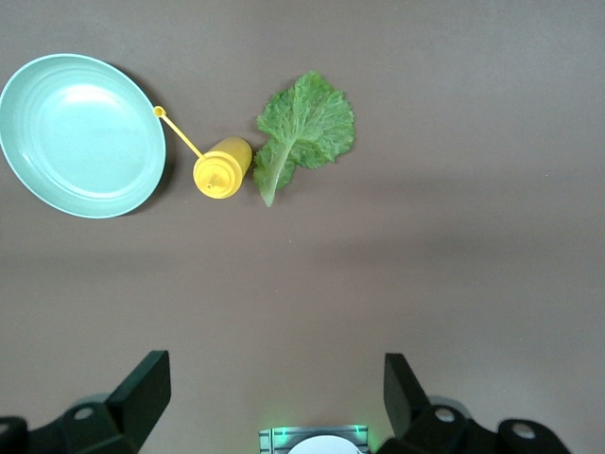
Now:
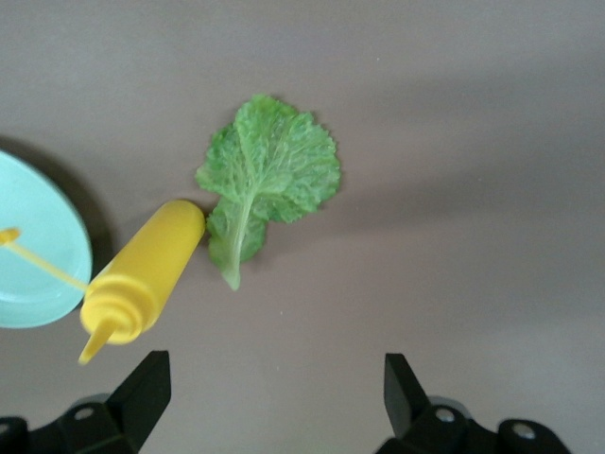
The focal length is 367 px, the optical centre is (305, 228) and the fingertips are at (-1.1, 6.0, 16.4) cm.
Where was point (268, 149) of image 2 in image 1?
[310, 111]
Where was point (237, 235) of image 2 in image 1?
[278, 166]
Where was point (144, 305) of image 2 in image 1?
[236, 173]
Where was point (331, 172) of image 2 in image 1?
[348, 135]
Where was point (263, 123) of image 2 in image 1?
[310, 92]
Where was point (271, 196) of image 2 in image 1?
[305, 144]
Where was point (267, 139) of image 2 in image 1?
[310, 103]
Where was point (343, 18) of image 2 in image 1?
[373, 36]
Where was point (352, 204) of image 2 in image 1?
[357, 163]
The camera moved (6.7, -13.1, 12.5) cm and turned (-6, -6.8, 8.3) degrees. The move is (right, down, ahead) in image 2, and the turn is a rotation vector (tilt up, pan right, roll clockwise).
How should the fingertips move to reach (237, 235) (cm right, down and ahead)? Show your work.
Same point in image 1: (278, 166)
Lens distortion: small
Corrected for the turn = (278, 166) rotated by (6, 6.8, -8.3) degrees = (310, 127)
Shift in y = 127 - 235 = -108 px
Pixels from centre = 127 - 228 = -101 px
Depth = (focal length * move down - pixels from centre * move ahead) / shift = (367 * (-13.1) - (-101) * 12.5) / (-108) = (-4807.7 - (-1262.5)) / (-108) = -3545.2 / (-108) = 32.8 cm
Right of the camera = (x - centre x) * depth / focal length = (237 - 305) * 32.8 / 367 = -6.1 cm
Down from the camera = (y - centre y) * depth / focal length = (235 - 228) * 32.8 / 367 = 0.6 cm
Offset = (right, down, depth) - fingertips = (-6.1, 0.6, 32.8) - (-1.1, 6.0, 16.4) = (-5.0, -5.4, 16.4) cm
Between the fingers? no
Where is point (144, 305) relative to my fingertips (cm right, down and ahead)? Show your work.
Same point in image 1: (236, 173)
Lens distortion: small
Corrected for the turn = (236, 173) rotated by (6, 6.8, -8.3) degrees = (269, 142)
Shift in y = 142 - 305 = -163 px
Pixels from centre = 142 - 228 = -86 px
Depth = (focal length * move down - pixels from centre * move ahead) / shift = (367 * (-13.1) - (-86) * 12.5) / (-163) = (-4807.7 - (-1075)) / (-163) = -3732.7 / (-163) = 22.9 cm
Right of the camera = (x - centre x) * depth / focal length = (144 - 305) * 22.9 / 367 = -10.0 cm
Down from the camera = (y - centre y) * depth / focal length = (305 - 228) * 22.9 / 367 = 4.8 cm
Offset = (right, down, depth) - fingertips = (-10.0, 4.8, 22.9) - (-1.1, 6.0, 16.4) = (-8.9, -1.2, 6.5) cm
Between the fingers? no
